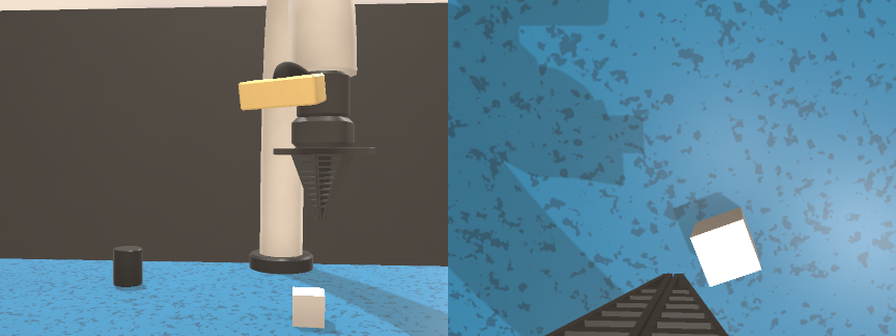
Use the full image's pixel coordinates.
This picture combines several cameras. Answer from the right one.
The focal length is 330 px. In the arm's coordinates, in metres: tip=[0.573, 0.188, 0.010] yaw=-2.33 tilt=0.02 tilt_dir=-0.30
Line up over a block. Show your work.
Block: pixel (725, 246)
Spot straight below the gripper: (698, 220)
Offset right in the image ≈ 0.016 m
Offset up in the image ≈ -0.007 m
Image right, in the arm's axes = (cos(yaw), sin(yaw)) = (cos(-2.33), sin(-2.33)) = (-0.688, -0.725)
Image up, in the arm's axes = (-sin(yaw), cos(yaw)) = (0.725, -0.688)
Move = offset right · image right + offset up · image up = 0.016 · (-0.688, -0.725) + (-0.007) · (0.725, -0.688) = (-0.016, -0.007) m
Goal = tip + move = (0.573, 0.188) + (-0.016, -0.007) = (0.557, 0.181) m
Distance to move = √((-0.016)² + (-0.007)²) = 0.017 m
Lined up already (within 0.02 m)? 0.017 < 0.02, so yes
